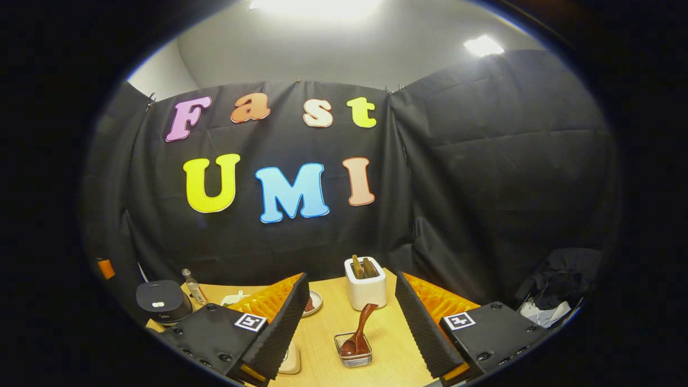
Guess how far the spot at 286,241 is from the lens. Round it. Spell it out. thirty-five inches
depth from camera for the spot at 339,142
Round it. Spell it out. forty-one inches
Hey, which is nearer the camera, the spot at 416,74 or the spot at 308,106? the spot at 308,106
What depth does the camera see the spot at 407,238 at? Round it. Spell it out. forty-four inches
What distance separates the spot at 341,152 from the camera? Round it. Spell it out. forty-one inches
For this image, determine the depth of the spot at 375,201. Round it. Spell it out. forty-four inches
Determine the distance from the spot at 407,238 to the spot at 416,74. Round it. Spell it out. sixty inches
